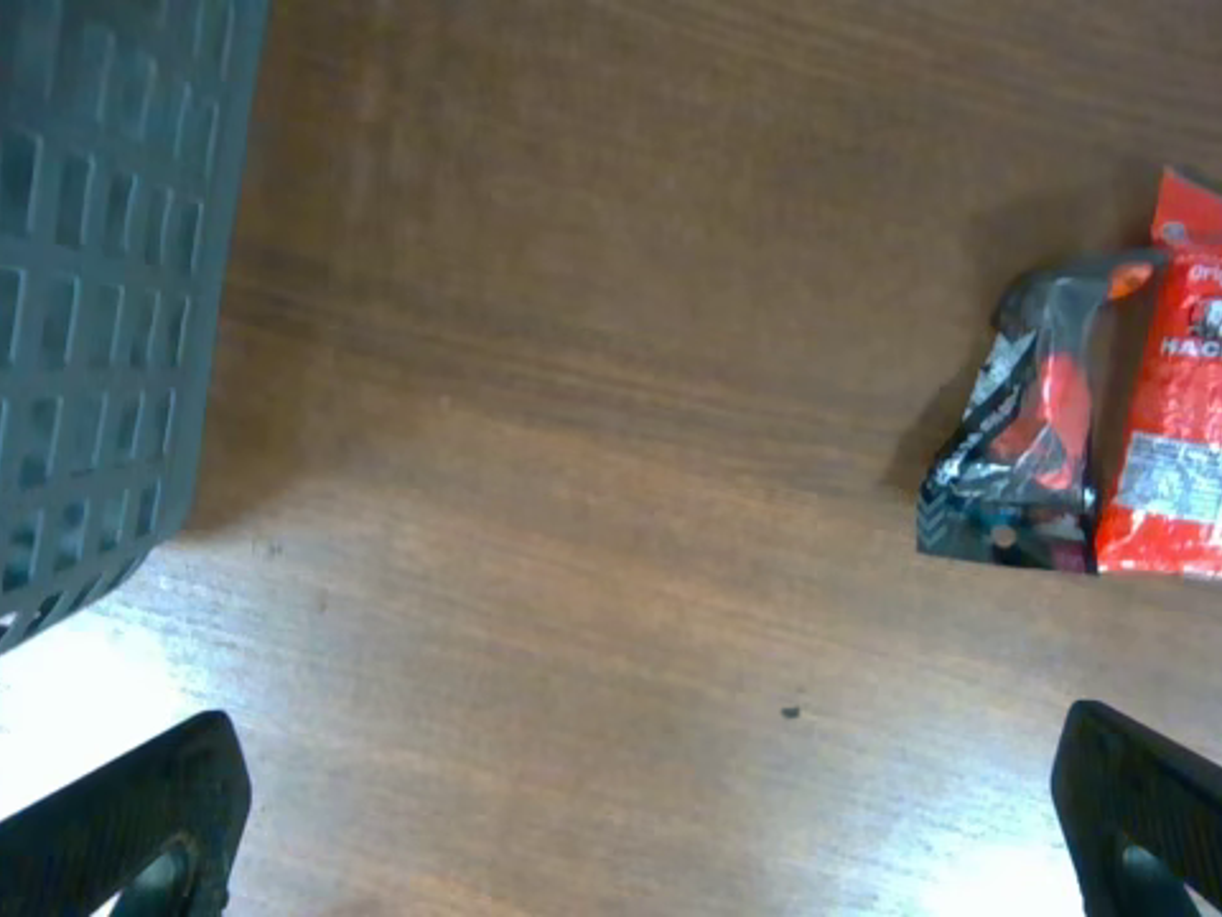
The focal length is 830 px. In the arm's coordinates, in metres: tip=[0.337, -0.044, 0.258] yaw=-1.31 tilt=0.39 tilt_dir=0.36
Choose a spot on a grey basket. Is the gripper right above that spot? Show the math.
Grey basket: at (47, 113)
Going straight down, the gripper lands at: (680, 499)
Offset right in the picture ≈ -0.174 m
Offset up in the picture ≈ 0.118 m
Picture right, in the arm's axes = (cos(yaw), sin(yaw)) = (cos(-1.31), sin(-1.31)) = (0.258, -0.966)
Picture up, in the arm's axes = (-sin(yaw), cos(yaw)) = (0.966, 0.258)
Move = offset right × picture right + offset up × picture up = -0.174 × (0.258, -0.966) + 0.118 × (0.966, 0.258) = (0.069, 0.199) m
New position = tip + move = (0.337, -0.044) + (0.069, 0.199) = (0.406, 0.155) m
Length of the move = √(0.069² + 0.199²) = 0.211 m
Lined up (within 0.02 m)? 0.211 ≥ 0.02, so no
